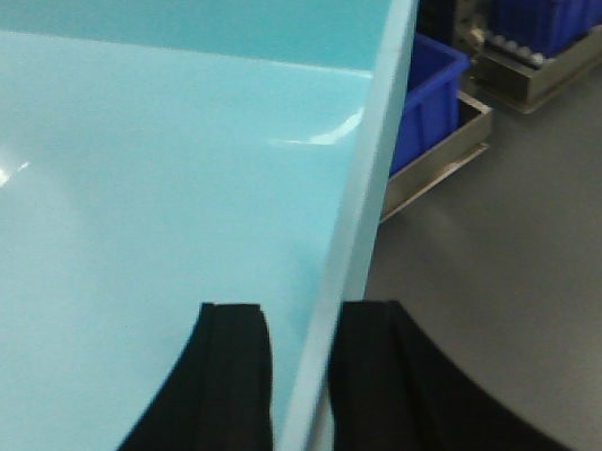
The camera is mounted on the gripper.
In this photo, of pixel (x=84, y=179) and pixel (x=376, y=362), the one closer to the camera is pixel (x=376, y=362).
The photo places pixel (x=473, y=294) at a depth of 1.046 metres.
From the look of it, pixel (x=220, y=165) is 0.218 metres from the camera.
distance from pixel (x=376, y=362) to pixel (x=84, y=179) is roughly 0.160 metres
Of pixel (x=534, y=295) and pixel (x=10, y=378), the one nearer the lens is pixel (x=10, y=378).
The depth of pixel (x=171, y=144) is 0.217 metres.
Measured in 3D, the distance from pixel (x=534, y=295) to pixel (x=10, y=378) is 0.994 metres.
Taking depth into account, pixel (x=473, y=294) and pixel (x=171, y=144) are 0.920 metres apart.
